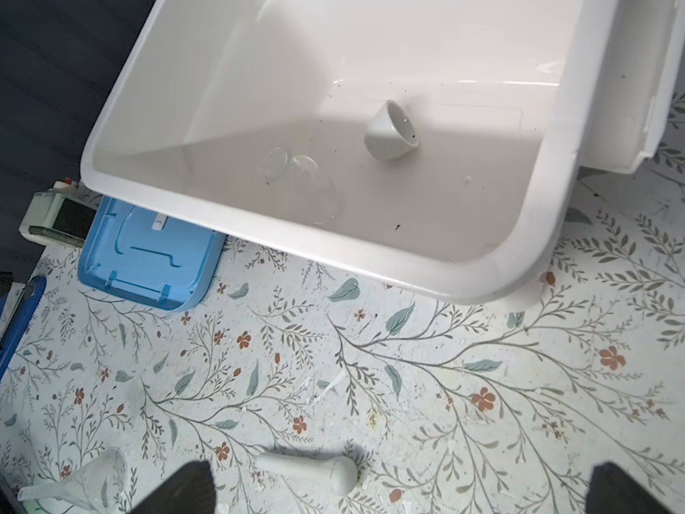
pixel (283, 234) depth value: 0.19 m
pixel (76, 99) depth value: 0.72 m
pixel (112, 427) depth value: 0.49 m
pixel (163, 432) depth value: 0.44 m
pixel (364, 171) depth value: 0.39 m
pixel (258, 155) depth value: 0.39 m
